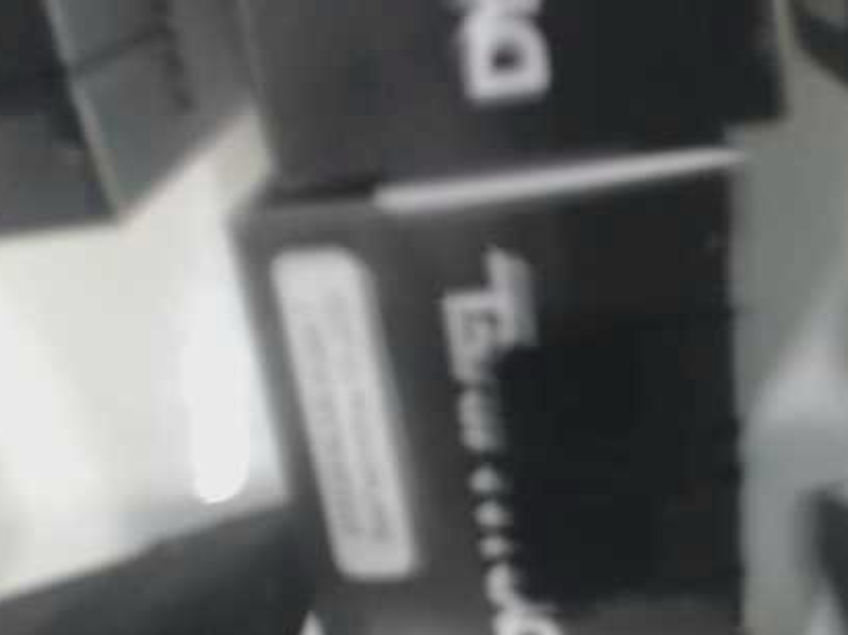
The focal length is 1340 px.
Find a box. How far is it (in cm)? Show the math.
Position in the image: (403, 81)
Edges: (256, 86), (776, 86)
Size in the image = 776 - 256 = 520 px
Physical size ≈ 4.6 cm
Distance from the camera = focal length × physical size / size in the image = 1340 × 4.6 / 520 = 11.9 cm
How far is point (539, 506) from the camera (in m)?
0.134
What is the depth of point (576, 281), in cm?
12.4
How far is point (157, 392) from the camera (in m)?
0.187
